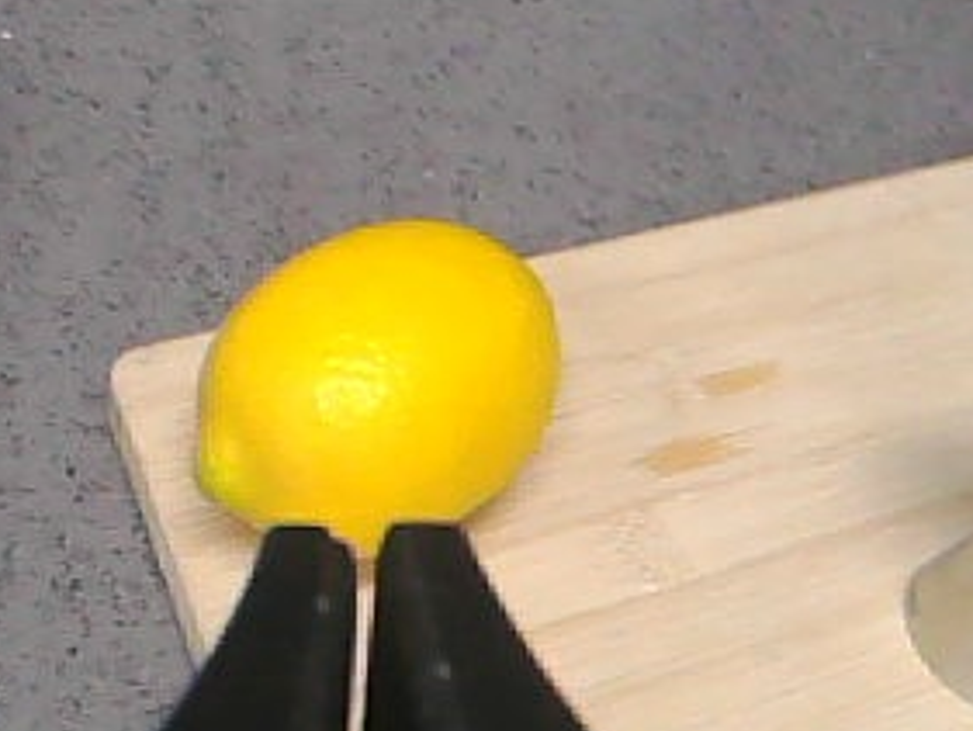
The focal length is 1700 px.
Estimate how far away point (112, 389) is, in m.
0.402
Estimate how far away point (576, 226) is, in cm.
48.4
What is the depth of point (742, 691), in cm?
36.3
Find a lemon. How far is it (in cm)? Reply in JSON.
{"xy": [379, 379], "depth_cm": 33.7}
